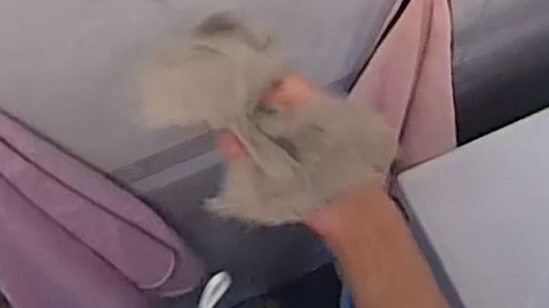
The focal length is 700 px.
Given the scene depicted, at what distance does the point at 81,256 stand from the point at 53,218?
0.075m

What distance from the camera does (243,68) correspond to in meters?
0.462

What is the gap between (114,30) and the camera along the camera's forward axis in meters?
0.434

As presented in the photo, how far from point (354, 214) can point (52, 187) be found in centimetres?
23.4

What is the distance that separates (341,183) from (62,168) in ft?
0.747

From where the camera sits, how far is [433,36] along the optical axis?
572 millimetres

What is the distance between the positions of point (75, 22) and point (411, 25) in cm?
26.5

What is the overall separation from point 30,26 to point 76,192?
18.5 cm

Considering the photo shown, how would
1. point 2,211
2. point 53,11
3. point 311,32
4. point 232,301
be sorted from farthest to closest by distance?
point 232,301
point 311,32
point 2,211
point 53,11

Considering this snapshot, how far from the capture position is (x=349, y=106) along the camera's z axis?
420mm

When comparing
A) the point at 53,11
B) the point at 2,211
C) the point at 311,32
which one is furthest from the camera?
the point at 311,32

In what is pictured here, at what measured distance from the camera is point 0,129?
1.551 ft

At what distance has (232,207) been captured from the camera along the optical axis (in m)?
0.475

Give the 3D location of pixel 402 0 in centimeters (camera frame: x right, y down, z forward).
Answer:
(9.9, -11.9, 53.6)

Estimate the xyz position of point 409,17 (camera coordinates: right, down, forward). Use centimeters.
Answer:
(10.7, -10.9, 54.8)

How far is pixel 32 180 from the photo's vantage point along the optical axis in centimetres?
51.5

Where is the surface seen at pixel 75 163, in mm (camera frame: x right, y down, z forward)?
(-156, 8, 564)

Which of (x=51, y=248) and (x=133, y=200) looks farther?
(x=133, y=200)

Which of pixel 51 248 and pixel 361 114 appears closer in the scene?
pixel 361 114

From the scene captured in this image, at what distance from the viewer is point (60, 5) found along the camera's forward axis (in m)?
0.408

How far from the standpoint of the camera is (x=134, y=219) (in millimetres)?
663

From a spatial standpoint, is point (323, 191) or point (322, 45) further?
point (322, 45)

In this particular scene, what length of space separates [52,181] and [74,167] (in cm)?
3.0
